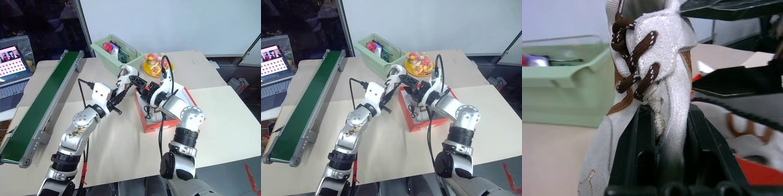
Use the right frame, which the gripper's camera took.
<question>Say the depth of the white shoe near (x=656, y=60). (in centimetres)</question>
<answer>Somewhere near 8.1 cm.</answer>
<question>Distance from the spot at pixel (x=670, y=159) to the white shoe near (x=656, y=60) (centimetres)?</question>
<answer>It's about 4.7 cm.</answer>
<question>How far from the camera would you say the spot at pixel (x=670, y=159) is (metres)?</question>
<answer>Roughly 0.068 m from the viewpoint.</answer>
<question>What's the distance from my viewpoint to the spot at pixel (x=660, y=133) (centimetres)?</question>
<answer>Roughly 7.1 cm.</answer>
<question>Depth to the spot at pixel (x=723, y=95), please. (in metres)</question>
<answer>The camera is 0.137 m from the spot at pixel (x=723, y=95).</answer>
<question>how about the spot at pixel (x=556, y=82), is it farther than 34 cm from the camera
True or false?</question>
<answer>False.</answer>
